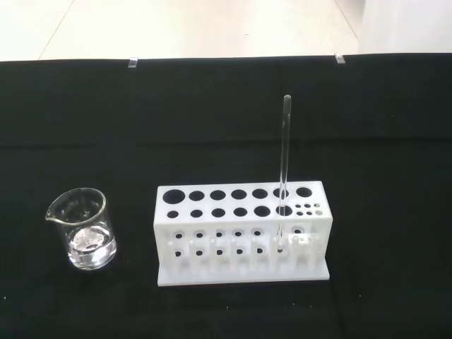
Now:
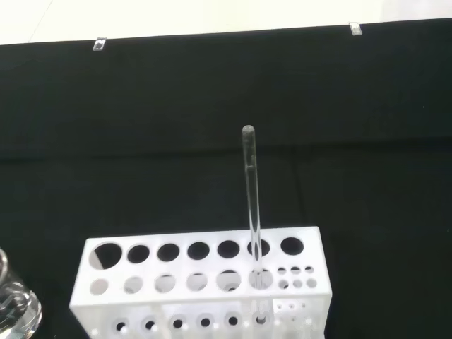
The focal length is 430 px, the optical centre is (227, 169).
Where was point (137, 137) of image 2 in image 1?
[173, 131]
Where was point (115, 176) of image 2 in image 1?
[159, 158]
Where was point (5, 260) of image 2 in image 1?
[104, 198]
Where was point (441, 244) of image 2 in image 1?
[406, 205]
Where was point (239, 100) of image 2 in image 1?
[251, 107]
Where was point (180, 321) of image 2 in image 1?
[220, 251]
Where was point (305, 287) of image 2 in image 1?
[314, 215]
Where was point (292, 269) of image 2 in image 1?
[305, 205]
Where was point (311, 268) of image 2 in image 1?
[317, 205]
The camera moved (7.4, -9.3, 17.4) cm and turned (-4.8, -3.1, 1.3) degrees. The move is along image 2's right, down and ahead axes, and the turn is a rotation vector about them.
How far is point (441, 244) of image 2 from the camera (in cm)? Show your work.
In image 1: (406, 205)
Lens distortion: small
With the camera's turn undone = (406, 205) rotated by (4.8, 3.1, -1.3) degrees = (434, 165)
Disparity in y = 165 - 244 = -79 px
Pixels from centre = 165 - 169 = -4 px
Depth = (focal length * move down - pixels from centre * move ahead) / disparity = (430 * (-9.3) - (-4) * 17.4) / (-79) = (-3999 - (-69.6)) / (-79) = -3929.4 / (-79) = 49.7 cm
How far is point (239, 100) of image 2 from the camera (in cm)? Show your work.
In image 1: (251, 107)
Lens distortion: small
With the camera's turn undone = (251, 107) rotated by (4.8, 3.1, -1.3) degrees = (273, 69)
Disparity in x = 273 - 239 = 34 px
Pixels from centre = 273 - 227 = 46 px
Depth = (focal length * move right - pixels from centre * move ahead) / disparity = (430 * 7.4 - 46 * 17.4) / 34 = (3182 - 800.4) / 34 = 2381.6 / 34 = 70.0 cm
